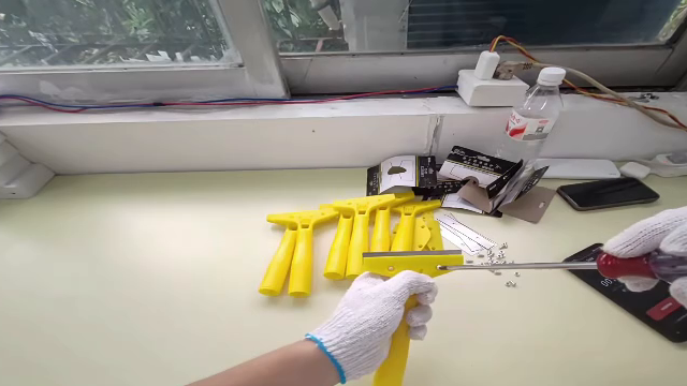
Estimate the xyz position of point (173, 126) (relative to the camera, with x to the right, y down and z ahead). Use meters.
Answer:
(-0.270, -0.137, 0.609)

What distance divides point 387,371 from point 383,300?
10.8cm

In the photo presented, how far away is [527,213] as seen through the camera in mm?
522

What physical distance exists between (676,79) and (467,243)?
0.554 m

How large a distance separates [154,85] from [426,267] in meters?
0.607

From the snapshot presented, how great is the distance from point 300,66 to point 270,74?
60 millimetres

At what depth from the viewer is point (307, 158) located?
0.633 metres

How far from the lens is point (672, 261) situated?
14.6 centimetres

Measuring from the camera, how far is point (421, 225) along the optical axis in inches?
19.89

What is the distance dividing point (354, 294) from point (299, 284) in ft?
0.546

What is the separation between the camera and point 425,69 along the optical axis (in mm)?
620

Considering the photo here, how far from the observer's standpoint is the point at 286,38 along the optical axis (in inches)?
45.80

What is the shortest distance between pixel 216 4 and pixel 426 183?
0.448m

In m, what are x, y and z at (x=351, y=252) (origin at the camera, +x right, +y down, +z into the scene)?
(0.012, 0.108, 0.459)

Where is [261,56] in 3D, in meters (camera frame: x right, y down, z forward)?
(-0.121, -0.271, 0.587)

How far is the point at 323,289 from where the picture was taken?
1.448ft

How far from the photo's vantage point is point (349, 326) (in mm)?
255

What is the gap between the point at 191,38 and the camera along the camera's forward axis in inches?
23.30
